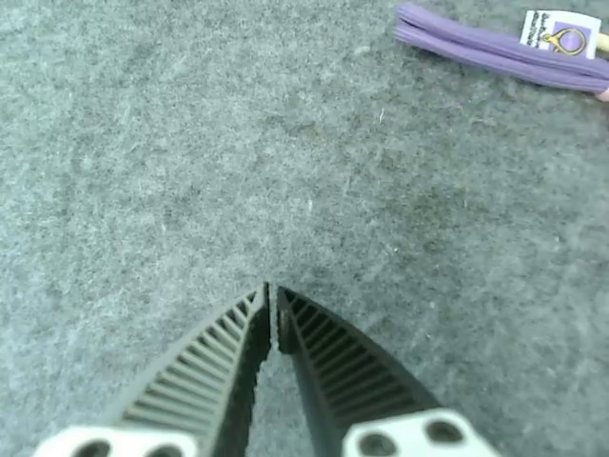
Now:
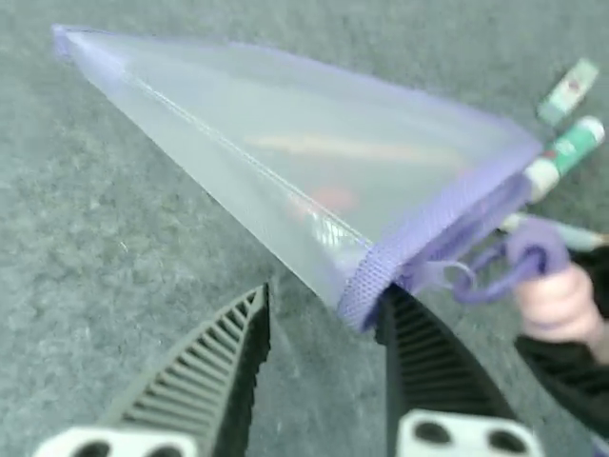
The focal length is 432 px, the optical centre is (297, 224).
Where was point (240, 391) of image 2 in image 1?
on the gripper
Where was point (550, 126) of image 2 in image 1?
out of view
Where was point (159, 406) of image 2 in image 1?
on the gripper
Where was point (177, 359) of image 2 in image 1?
on the gripper
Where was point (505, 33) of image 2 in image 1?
out of view
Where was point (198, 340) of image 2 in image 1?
on the gripper
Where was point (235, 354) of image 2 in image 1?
on the gripper
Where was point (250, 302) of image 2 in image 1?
on the gripper
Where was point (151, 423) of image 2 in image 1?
on the gripper
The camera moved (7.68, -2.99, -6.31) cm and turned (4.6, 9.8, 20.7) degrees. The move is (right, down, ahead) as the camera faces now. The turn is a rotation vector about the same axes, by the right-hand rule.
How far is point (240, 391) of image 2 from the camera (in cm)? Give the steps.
Same point in image 1: it moves with the camera, so can't triangulate
Depth ≈ 9.5 cm
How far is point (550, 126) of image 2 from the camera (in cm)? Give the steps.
Same point in image 1: out of view, so can't triangulate
Depth ≈ 26.6 cm
